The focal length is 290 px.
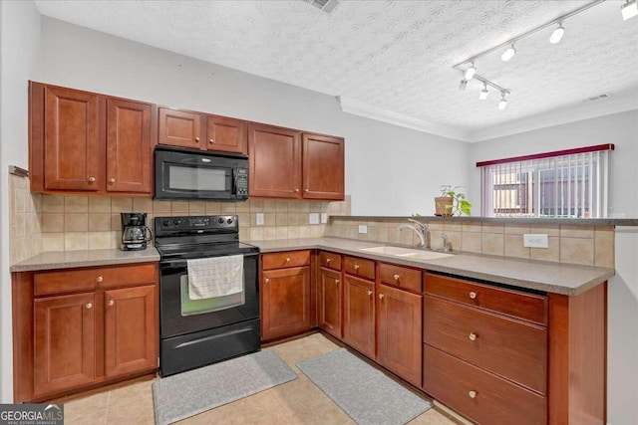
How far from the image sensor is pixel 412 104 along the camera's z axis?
4.11 metres

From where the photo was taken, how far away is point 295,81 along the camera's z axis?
334 centimetres

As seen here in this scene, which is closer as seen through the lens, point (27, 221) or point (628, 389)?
point (628, 389)

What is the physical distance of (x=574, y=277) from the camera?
1371 millimetres

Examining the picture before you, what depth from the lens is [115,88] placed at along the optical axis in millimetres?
2471

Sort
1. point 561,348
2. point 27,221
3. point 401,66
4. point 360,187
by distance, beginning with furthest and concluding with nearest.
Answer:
point 360,187 → point 401,66 → point 27,221 → point 561,348

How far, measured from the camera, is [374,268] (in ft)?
7.19

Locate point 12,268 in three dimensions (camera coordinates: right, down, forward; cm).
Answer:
(-170, 31, 162)

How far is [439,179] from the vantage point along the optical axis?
202 inches

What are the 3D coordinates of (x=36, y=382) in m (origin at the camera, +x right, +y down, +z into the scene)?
(-1.68, 1.01, 1.73)

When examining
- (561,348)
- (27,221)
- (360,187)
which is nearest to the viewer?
(561,348)

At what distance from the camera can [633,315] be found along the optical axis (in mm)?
1454

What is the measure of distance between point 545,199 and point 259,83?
185 inches

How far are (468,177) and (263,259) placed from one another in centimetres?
467

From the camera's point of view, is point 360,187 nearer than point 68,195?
No

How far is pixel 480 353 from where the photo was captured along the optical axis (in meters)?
1.51

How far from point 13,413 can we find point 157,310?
2.61 ft

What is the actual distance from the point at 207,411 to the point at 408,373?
1.27m

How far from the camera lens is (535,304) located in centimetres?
130

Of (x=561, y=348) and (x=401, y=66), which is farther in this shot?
(x=401, y=66)

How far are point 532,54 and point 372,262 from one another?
258 centimetres

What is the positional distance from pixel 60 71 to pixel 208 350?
2469 mm

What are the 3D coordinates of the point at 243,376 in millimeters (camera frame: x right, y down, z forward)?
(-543, 1187, 2105)
